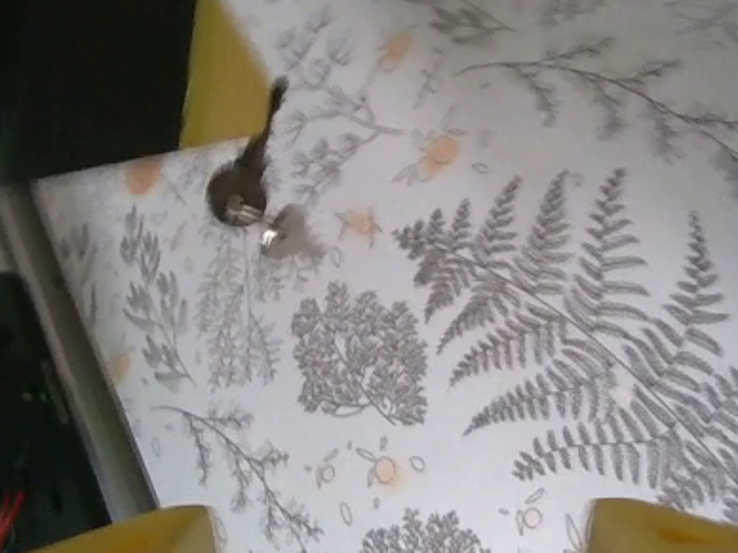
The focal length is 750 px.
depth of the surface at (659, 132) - 23.8 centimetres
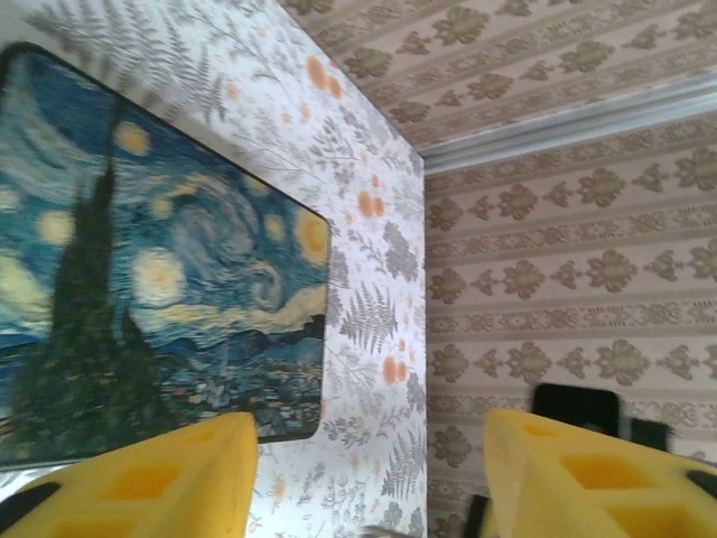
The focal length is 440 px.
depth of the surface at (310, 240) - 35.2 centimetres
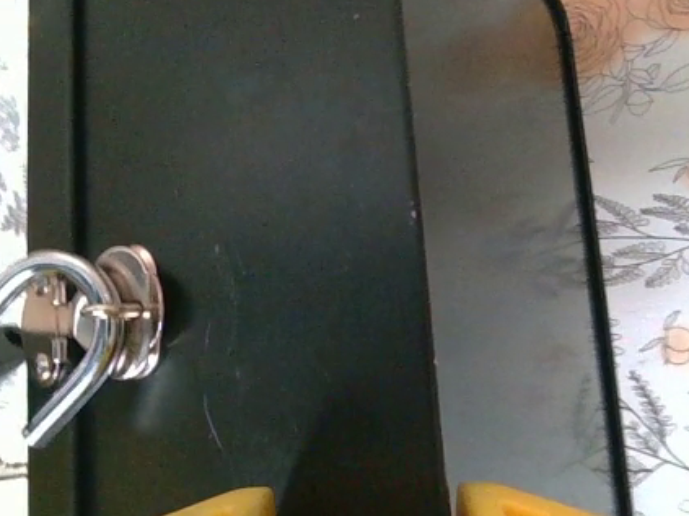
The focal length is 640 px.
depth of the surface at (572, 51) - 24.5 centimetres
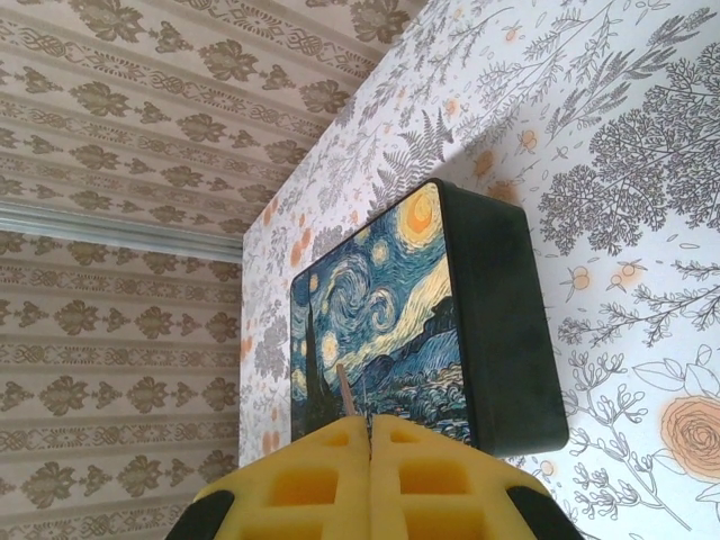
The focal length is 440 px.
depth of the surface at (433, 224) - 28.1 centimetres
